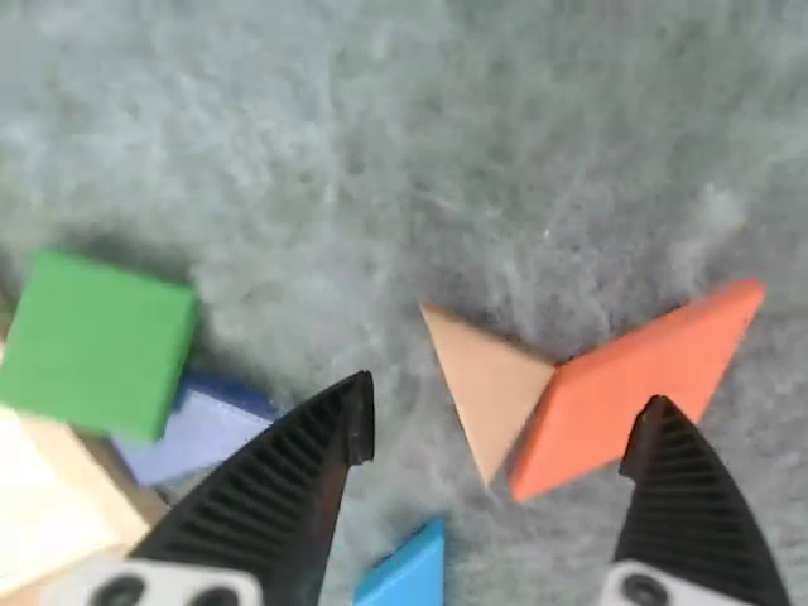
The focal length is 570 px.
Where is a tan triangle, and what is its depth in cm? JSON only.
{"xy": [498, 379], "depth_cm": 14.0}
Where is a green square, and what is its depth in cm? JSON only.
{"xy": [99, 337], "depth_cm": 12.8}
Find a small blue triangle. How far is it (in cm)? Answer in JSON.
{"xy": [408, 580], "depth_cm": 15.6}
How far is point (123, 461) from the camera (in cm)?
15.7
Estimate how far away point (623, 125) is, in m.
0.120
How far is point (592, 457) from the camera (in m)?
0.146
